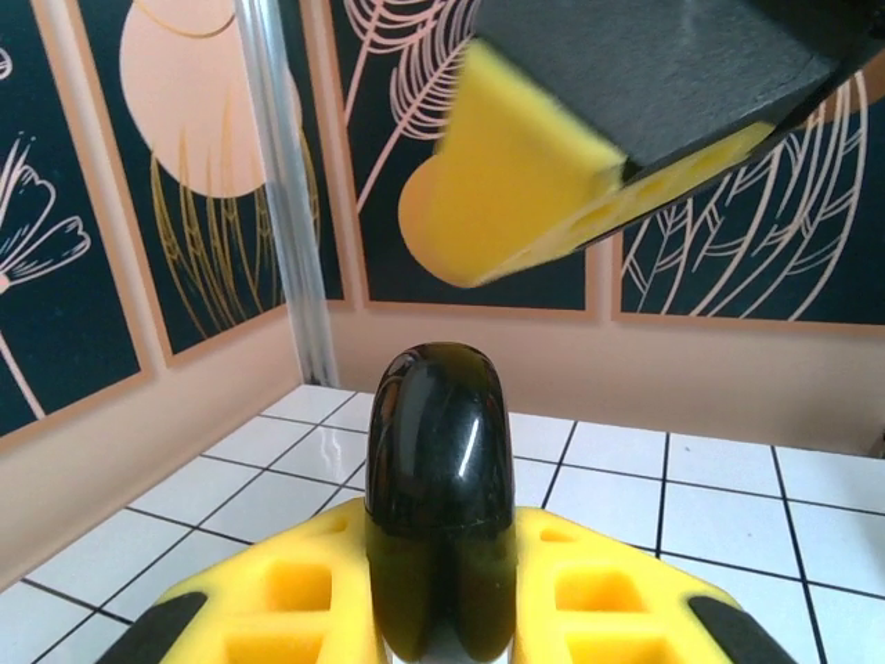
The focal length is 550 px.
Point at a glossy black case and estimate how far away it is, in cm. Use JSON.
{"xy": [440, 471], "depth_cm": 6.7}
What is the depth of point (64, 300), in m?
0.519
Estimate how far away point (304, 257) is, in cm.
79.3
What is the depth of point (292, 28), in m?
0.698
